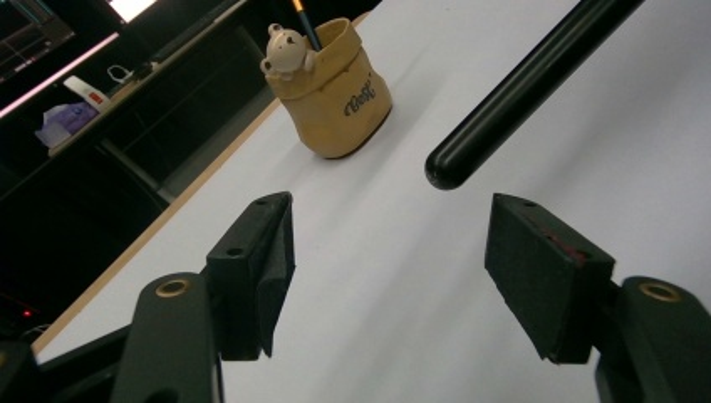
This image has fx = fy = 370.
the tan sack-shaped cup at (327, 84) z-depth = 25.8cm.
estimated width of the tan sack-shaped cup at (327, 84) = 7.1cm.
